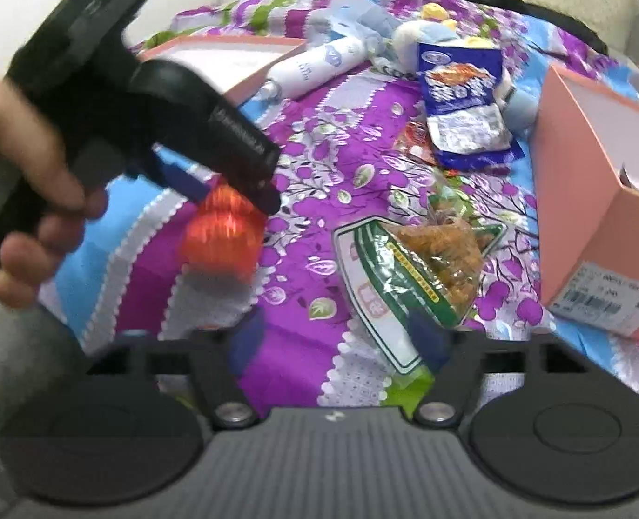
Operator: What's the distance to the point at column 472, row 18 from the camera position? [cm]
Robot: 53.3 centimeters.
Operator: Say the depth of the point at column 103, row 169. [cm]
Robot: 13.5 centimeters.
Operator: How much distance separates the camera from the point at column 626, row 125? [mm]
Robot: 323 millimeters.
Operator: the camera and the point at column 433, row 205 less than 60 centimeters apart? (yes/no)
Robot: Yes.
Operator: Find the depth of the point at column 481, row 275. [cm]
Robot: 22.8 centimeters.
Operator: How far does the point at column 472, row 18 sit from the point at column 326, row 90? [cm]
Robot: 39.8 centimeters.
